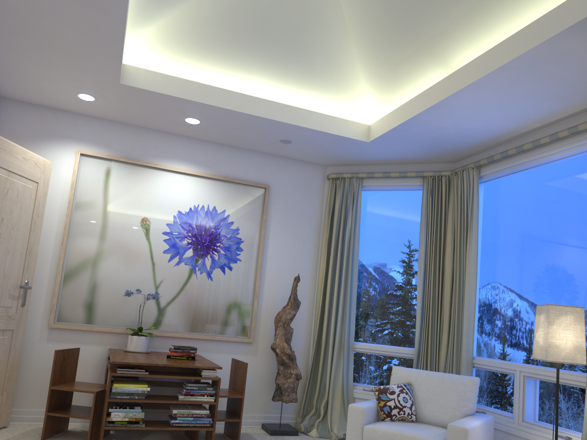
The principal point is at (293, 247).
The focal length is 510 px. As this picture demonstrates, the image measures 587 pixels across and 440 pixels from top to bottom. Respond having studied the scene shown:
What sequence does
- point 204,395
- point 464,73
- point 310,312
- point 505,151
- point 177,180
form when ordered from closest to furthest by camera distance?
point 464,73 → point 204,395 → point 505,151 → point 177,180 → point 310,312

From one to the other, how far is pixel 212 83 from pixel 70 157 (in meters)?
1.34

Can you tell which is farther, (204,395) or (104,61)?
(204,395)

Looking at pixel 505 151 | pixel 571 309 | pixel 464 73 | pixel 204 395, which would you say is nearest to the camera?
pixel 571 309

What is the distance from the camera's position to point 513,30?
292 cm

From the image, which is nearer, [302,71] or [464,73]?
[464,73]

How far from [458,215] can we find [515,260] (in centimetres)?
65

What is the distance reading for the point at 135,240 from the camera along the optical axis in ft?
14.1

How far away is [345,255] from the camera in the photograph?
471 centimetres

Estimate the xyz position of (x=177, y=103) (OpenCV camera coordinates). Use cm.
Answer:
(-87, -108, 383)

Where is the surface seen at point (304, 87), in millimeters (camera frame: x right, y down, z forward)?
(89, -1276, 4049)

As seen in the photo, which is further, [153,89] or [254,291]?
[254,291]

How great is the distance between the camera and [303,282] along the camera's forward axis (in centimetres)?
482

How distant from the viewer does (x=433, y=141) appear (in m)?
4.09

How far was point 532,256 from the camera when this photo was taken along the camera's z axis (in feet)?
12.1

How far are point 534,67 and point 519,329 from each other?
1.85 meters

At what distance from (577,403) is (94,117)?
4.16 meters

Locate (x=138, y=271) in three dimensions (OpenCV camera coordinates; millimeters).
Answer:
(-1309, 208, 4284)

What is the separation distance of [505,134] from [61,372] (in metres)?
3.70

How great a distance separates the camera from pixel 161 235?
14.4 ft

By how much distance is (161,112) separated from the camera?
13.2ft

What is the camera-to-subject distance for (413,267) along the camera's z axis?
4619 millimetres

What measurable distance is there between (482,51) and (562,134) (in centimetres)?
81
